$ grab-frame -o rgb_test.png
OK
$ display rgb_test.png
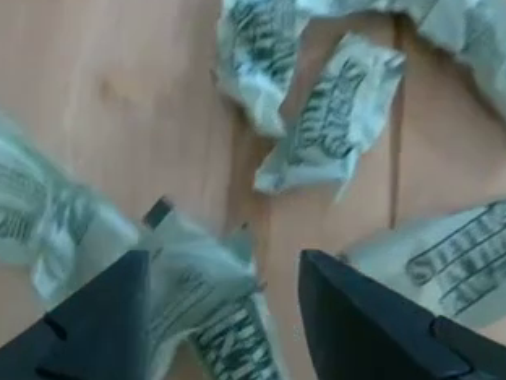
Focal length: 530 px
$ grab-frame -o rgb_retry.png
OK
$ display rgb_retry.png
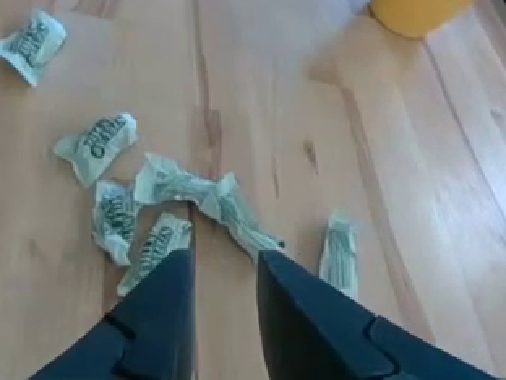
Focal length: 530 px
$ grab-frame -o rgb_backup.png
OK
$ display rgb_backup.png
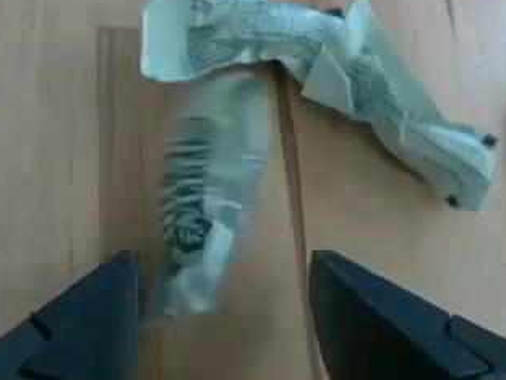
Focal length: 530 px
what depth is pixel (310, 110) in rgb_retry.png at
About 37.2 centimetres.
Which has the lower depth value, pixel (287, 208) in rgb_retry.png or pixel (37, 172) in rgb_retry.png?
pixel (37, 172) in rgb_retry.png
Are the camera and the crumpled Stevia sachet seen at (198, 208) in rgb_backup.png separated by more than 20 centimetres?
no
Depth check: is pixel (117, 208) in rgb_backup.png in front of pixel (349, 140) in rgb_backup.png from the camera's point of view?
yes
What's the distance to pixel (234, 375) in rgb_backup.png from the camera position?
I'd estimate 10.6 centimetres.
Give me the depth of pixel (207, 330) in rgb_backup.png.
The depth is 10.7 centimetres.
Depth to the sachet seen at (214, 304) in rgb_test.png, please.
12.1 centimetres from the camera.
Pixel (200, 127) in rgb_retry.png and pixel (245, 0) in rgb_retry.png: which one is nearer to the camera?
Going with pixel (200, 127) in rgb_retry.png.
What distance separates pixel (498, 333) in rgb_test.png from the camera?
I'd say 14.3 centimetres.
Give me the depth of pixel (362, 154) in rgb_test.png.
14.6 centimetres from the camera.
